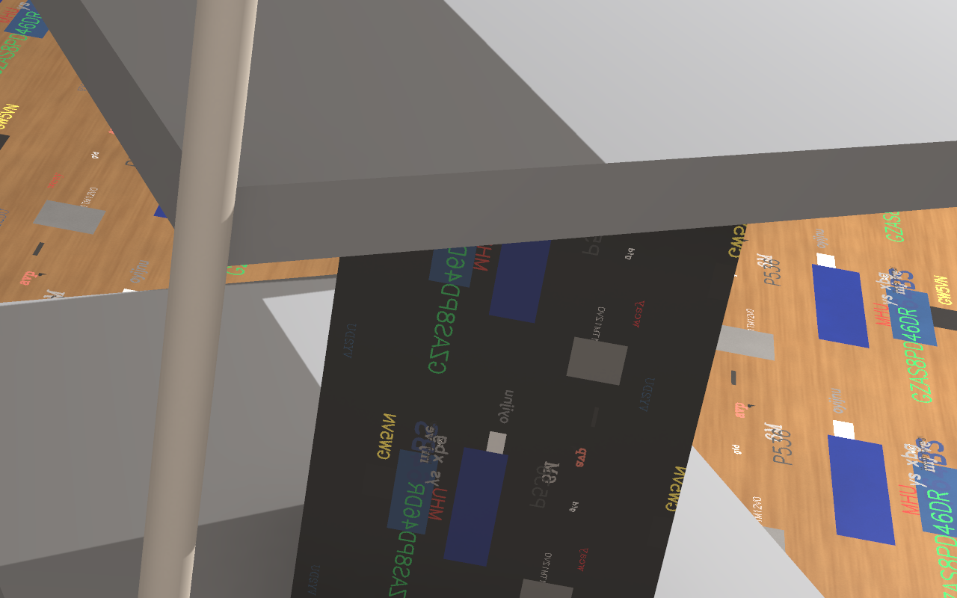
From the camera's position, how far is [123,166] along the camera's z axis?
1.233m

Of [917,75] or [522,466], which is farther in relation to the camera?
[522,466]

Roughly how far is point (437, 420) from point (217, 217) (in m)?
0.158

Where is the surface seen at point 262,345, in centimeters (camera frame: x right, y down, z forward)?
(-7.1, 1.5, 70.1)

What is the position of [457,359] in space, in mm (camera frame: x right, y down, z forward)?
(-5, 15, 527)

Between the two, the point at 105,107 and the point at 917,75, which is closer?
the point at 105,107

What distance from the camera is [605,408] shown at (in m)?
0.530

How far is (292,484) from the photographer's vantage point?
0.636m

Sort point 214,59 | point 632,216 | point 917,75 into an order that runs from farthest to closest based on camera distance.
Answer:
point 917,75
point 632,216
point 214,59

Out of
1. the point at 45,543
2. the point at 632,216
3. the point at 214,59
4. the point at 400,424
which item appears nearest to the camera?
the point at 214,59

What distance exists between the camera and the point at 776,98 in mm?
470

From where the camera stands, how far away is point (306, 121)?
1.386 feet

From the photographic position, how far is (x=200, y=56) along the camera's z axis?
374 mm

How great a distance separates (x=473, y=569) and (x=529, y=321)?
77 millimetres

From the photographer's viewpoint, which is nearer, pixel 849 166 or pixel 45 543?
pixel 849 166

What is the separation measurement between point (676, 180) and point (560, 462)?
12.2 centimetres

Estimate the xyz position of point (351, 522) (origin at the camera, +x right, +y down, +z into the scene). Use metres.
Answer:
(-0.033, 0.058, 0.553)

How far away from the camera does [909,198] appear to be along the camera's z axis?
0.469 meters

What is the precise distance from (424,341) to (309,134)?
0.117 metres

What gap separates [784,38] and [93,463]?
25.1 cm

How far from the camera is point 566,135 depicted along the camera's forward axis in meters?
0.436

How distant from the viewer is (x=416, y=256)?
51.3cm

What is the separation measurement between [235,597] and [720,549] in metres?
0.151
